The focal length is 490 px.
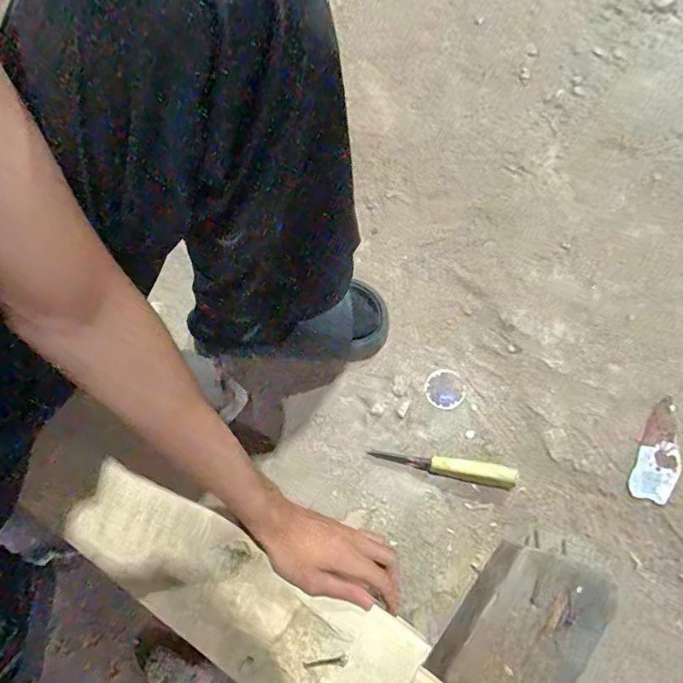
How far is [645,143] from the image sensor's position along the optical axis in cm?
82.1

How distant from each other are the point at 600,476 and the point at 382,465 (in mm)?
277

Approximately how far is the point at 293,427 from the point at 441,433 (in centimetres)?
20.0

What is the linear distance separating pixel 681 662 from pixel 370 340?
1.771 feet

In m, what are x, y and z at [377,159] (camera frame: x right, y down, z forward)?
(0.052, -0.271, 0.765)

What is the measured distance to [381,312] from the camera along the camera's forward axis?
26.93 inches

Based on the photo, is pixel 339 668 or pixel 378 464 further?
pixel 378 464

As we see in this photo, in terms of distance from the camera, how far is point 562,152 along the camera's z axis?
765mm

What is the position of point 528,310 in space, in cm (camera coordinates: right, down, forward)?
(25.7, -4.1, 70.4)

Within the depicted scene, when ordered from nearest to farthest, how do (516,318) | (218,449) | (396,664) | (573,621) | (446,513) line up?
1. (218,449)
2. (396,664)
3. (573,621)
4. (446,513)
5. (516,318)

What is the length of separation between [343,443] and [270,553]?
0.20 metres

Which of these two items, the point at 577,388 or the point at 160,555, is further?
the point at 577,388

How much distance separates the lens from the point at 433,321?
0.71 metres

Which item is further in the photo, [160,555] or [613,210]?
[613,210]

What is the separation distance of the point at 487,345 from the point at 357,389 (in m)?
0.19

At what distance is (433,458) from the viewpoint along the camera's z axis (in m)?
0.64

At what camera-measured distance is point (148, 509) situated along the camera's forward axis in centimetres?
49.7

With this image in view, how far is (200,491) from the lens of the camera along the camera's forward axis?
1.686 feet

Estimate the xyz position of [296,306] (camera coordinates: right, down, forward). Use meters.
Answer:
(-0.046, -0.033, 0.490)

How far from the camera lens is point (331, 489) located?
63.3 centimetres

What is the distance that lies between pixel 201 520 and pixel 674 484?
0.58 meters

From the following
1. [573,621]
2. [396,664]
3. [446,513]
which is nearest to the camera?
[396,664]

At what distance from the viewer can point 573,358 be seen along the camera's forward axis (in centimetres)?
68.3
